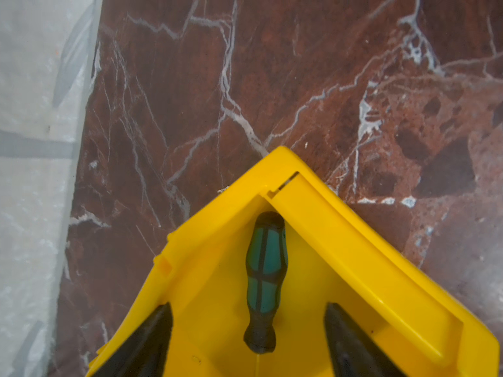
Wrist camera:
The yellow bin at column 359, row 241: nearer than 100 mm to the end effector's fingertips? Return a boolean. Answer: True
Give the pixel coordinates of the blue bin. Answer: Not in the image
